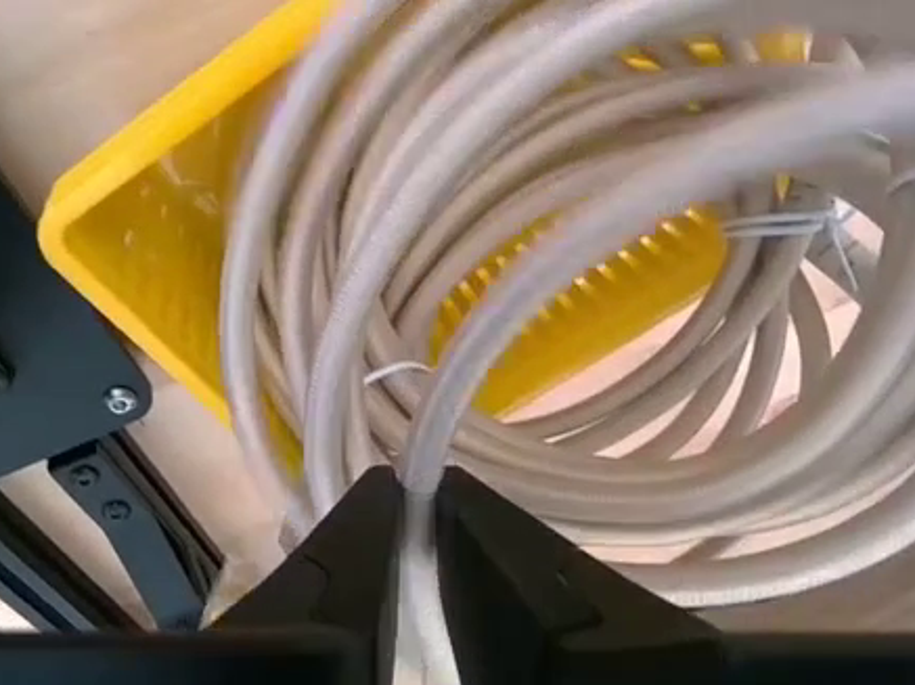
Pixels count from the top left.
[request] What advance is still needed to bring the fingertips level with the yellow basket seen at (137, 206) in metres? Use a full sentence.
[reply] The axial distance from the jaws to the yellow basket seen at (137, 206) is 0.073m.
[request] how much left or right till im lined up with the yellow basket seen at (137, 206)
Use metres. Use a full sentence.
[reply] For the fingers to line up with the yellow basket seen at (137, 206), the hand should shift 0.065m to the left.
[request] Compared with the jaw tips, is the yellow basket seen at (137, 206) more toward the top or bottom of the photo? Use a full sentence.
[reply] The yellow basket seen at (137, 206) is closer to the top edge than the jaw tips.
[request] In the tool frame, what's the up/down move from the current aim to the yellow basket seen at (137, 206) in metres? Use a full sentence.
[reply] In the tool frame, the yellow basket seen at (137, 206)'s up/down displacement from the approach line is 0.040m up.
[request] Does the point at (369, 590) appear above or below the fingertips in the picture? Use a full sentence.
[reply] In the picture, the point at (369, 590) is below the fingertips.
